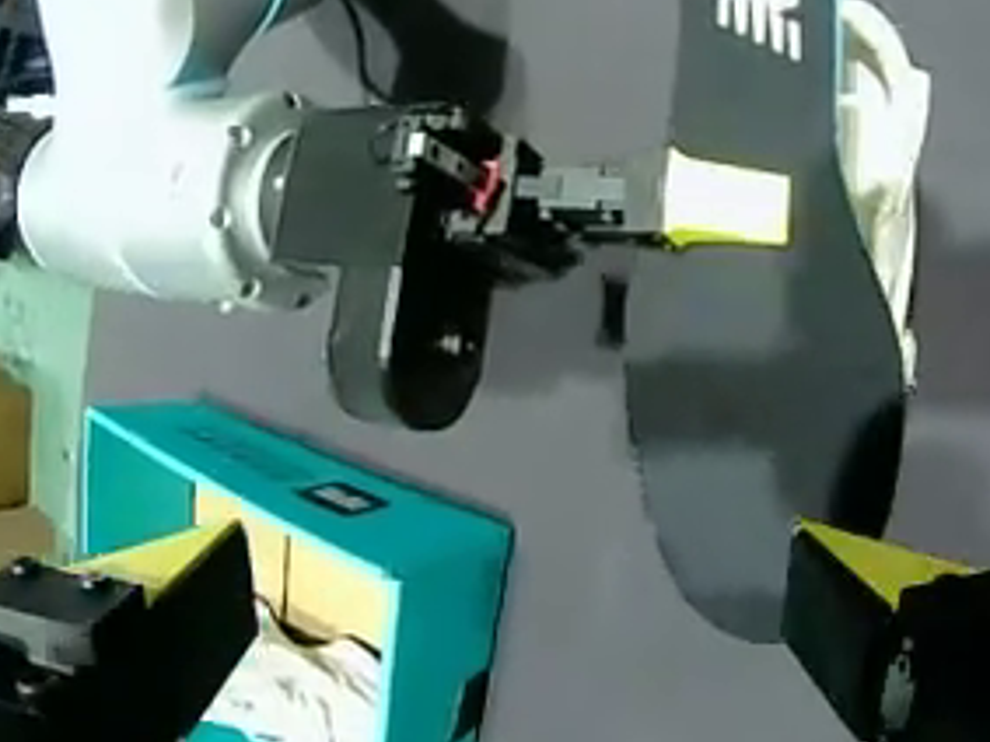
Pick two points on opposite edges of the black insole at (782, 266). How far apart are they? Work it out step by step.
Physical span ≈ 7.3 cm
Endpoints: (638, 266), (869, 266)
Span in the image = 869 − 638 = 231 px
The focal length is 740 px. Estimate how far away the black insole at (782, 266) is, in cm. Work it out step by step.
Depth = focal length × physical span / span in the image = 740 × 7.3 / 231 = 23.4 cm
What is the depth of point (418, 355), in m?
0.246
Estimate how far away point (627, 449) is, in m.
0.493
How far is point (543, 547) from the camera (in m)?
0.512
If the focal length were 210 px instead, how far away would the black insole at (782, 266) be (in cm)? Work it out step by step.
Depth = focal length × physical span / span in the image = 210 × 7.3 / 231 = 6.6 cm
